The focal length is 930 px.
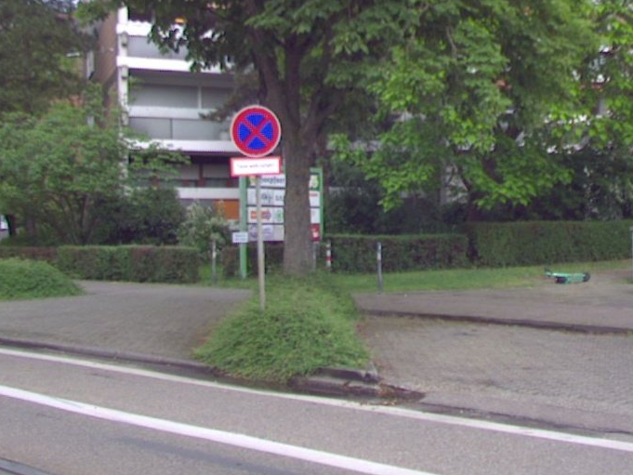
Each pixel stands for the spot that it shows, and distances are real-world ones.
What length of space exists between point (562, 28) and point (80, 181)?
17.3 metres

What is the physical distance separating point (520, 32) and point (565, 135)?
34.2 feet

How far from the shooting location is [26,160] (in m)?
29.4

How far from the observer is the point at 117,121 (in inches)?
1187

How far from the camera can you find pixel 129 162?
29.4 meters

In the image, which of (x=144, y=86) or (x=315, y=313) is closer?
(x=315, y=313)

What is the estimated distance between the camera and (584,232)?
2709 cm

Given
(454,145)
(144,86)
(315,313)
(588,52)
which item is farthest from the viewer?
(144,86)

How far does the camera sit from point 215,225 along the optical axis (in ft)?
94.4

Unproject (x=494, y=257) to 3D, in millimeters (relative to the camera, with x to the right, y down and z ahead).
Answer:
(5084, 579, 26149)

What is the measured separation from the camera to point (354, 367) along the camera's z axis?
9814 mm

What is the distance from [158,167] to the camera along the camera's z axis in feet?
95.5

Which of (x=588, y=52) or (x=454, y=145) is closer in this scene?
(x=588, y=52)

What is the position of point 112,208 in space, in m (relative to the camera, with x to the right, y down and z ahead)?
(-6.52, -0.90, 30.43)

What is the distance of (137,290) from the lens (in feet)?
79.9

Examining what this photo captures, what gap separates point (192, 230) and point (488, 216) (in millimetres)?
9535

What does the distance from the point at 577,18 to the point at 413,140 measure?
11.4 metres

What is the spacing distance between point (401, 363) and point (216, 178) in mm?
25247

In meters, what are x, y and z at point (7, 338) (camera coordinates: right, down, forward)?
(-4.81, 1.54, 14.96)

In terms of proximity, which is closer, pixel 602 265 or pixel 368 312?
pixel 368 312

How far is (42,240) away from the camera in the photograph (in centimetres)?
3498

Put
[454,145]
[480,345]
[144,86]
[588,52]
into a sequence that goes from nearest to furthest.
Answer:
[480,345], [588,52], [454,145], [144,86]

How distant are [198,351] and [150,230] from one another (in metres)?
20.9
